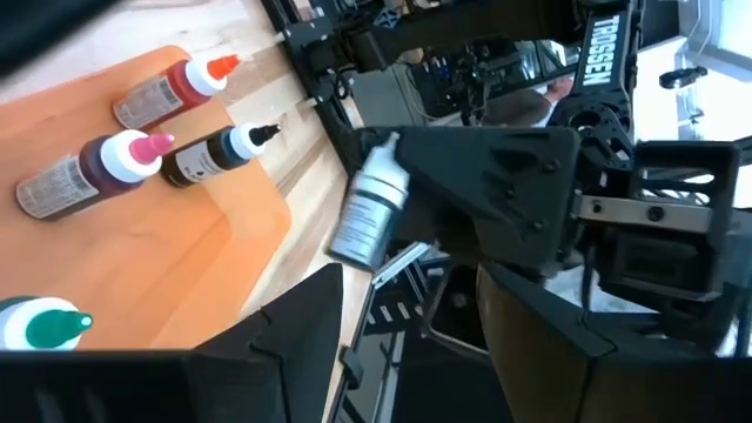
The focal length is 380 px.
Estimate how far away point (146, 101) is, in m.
0.296
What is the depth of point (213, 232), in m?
0.378
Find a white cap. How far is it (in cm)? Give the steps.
Position in the image: (123, 168)
Edges: (116, 134), (143, 179)
Span in pixels = sqrt((143 - 116)^2 + (179 - 134)^2) = 52 px
Physical span: about 2.8 cm
Depth = focal length * physical span / span in pixels = 380 * 2.8 / 52 = 20.5 cm
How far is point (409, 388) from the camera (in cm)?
249.8
